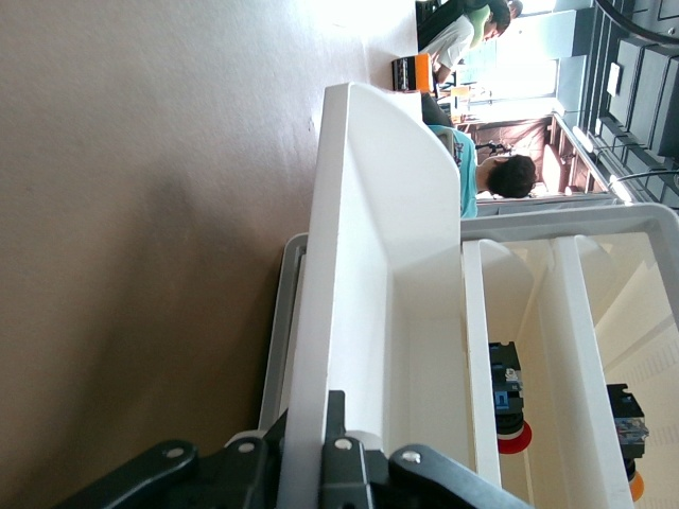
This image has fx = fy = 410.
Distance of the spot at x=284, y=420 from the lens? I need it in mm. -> 136 millimetres from the camera.
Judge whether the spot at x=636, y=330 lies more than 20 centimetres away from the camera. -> Yep.
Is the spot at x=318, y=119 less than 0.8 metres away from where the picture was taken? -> Yep.
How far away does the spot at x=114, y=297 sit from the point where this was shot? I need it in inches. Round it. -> Maybe 7 inches.
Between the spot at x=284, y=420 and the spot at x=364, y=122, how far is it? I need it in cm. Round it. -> Approximately 14 centimetres.
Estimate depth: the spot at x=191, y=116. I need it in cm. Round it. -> 23 centimetres.
